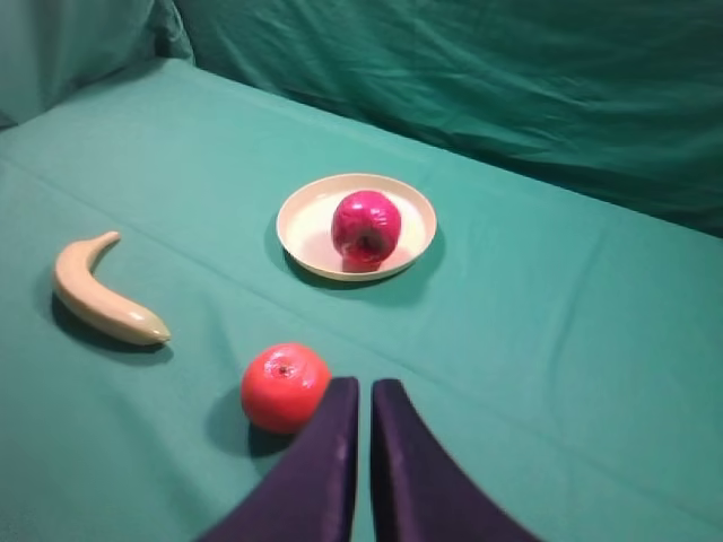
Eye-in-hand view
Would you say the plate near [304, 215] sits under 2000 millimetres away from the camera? yes
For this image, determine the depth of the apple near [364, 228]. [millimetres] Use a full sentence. In camera coordinates, the apple near [364, 228] has a depth of 569 millimetres.
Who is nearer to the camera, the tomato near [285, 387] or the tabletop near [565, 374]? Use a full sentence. Comparing the tomato near [285, 387] and the tabletop near [565, 374], the smaller distance from the camera belongs to the tomato.
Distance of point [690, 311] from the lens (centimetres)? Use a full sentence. In this image, the depth of point [690, 311] is roughly 56.1 centimetres.
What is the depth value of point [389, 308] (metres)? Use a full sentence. Looking through the camera, point [389, 308] is about 0.571 metres away.
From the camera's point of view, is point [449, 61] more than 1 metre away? no
